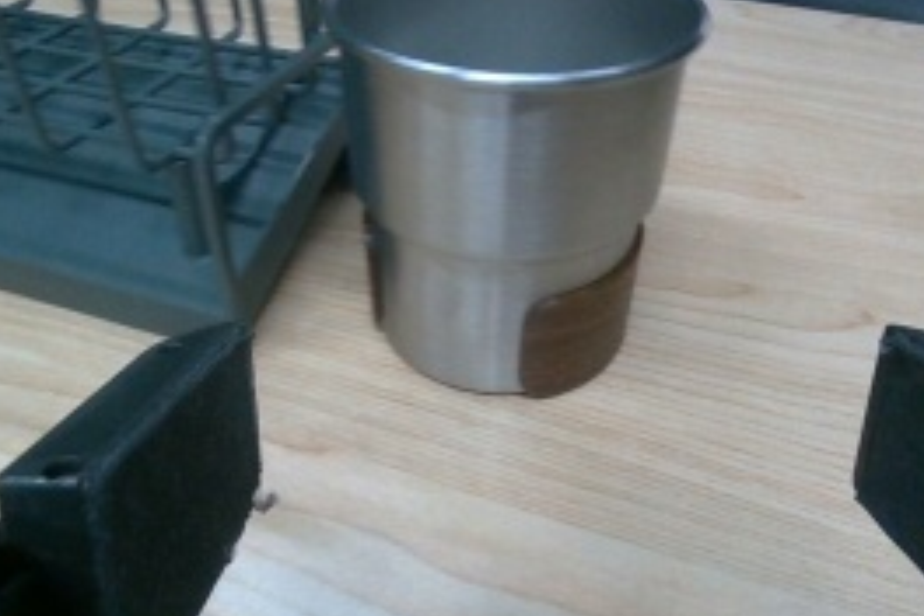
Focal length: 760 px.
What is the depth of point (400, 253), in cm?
16.6
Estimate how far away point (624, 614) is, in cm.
14.4
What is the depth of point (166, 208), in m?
0.205
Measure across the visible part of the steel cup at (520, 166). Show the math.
Actual size ≈ 6.4 cm
Endpoints: (349, 120), (653, 203)
Apparent size = √((653 − 349)² + (203 − 120)²) = 315 px
